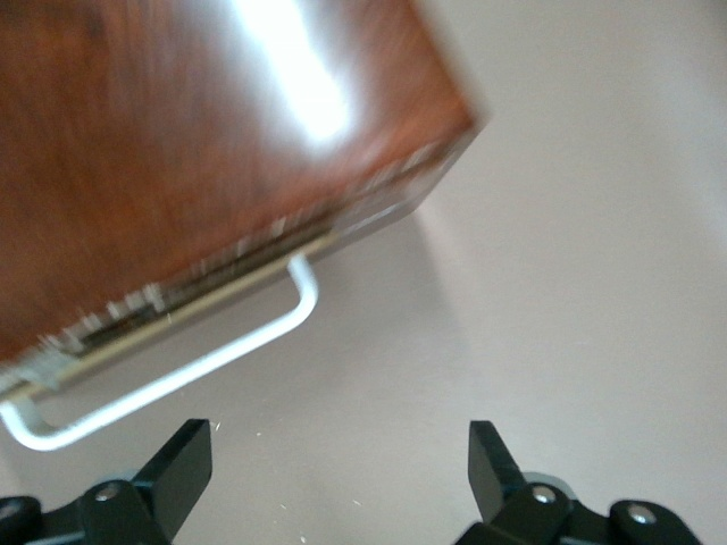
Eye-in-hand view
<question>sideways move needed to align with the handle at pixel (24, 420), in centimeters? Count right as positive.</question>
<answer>-15.6</answer>
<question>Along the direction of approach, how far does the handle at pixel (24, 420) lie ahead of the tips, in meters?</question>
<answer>0.046</answer>
